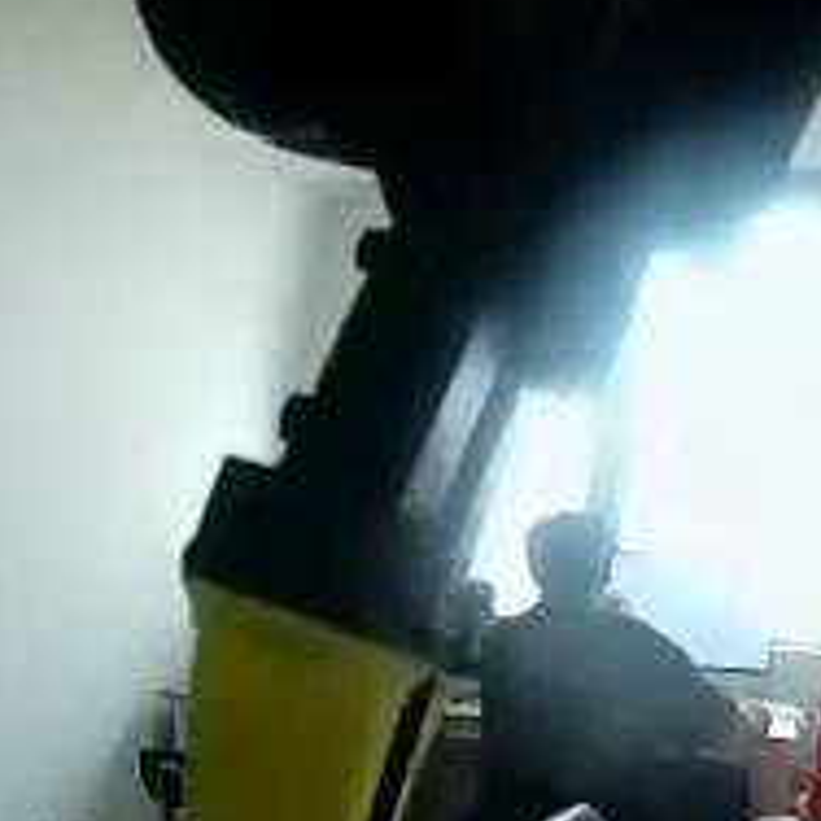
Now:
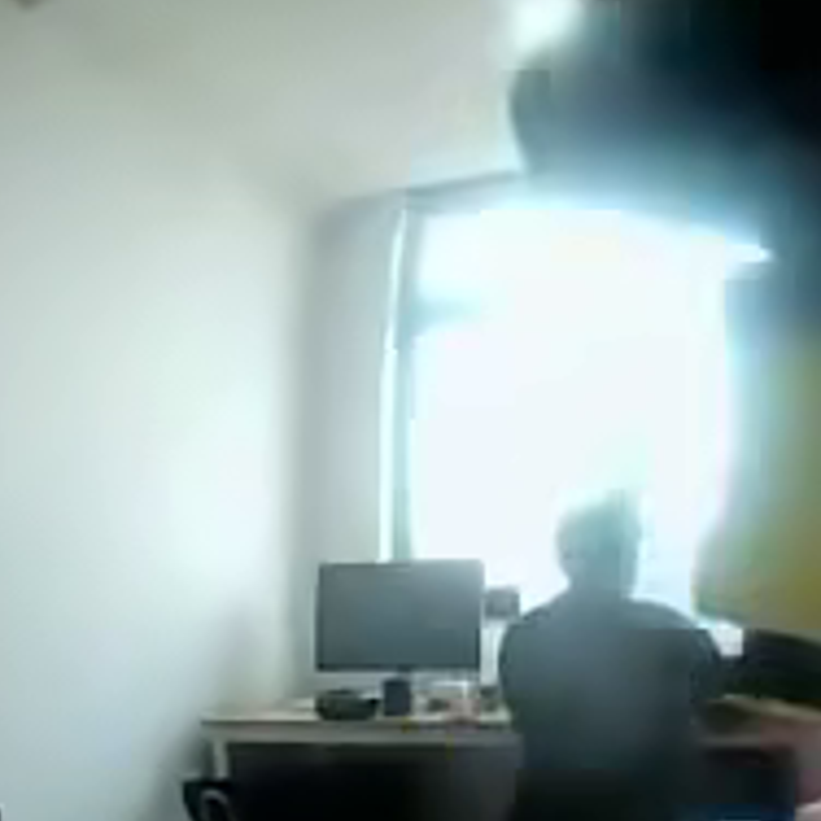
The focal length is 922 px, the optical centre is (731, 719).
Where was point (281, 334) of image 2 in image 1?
[275, 309]
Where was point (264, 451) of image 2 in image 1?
[248, 426]
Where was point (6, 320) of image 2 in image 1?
[3, 272]
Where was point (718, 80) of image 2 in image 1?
moved
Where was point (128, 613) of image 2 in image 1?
[100, 577]
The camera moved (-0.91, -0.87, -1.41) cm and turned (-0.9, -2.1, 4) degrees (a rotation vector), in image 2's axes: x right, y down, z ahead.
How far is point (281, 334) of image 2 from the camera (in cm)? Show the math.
Same point in image 1: (275, 309)
Lens distortion: too large to triangulate
Estimated depth ≈ 262.9 cm
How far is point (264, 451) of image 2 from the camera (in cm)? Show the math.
Same point in image 1: (248, 426)
Lens distortion: too large to triangulate
Estimated depth ≈ 261.1 cm
